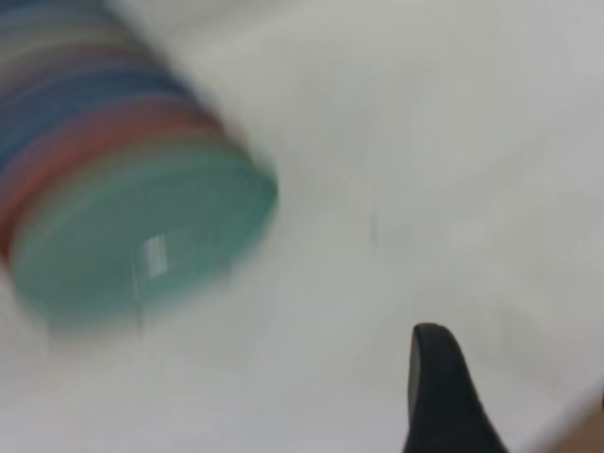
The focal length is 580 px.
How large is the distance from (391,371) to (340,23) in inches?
15.44

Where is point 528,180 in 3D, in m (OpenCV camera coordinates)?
(0.221, -0.053, 0.585)

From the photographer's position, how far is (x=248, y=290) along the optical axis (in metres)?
0.503

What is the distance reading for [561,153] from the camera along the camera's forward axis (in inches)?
23.81

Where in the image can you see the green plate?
(142, 236)

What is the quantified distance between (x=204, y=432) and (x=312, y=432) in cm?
8.4

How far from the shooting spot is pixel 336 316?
19.63 inches

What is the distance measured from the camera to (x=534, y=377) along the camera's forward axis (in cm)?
49.0

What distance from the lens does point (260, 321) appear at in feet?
1.611

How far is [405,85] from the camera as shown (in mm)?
623

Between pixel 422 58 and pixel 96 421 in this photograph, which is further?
pixel 422 58

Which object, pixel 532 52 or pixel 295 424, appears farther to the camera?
pixel 532 52

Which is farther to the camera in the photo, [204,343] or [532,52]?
[532,52]

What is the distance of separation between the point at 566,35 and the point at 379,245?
36.8cm

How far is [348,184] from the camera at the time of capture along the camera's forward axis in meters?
0.563

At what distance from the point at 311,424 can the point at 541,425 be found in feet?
0.612

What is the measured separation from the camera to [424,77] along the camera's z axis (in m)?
0.629

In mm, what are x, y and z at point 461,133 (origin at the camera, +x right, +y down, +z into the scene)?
(158, -104, 603)
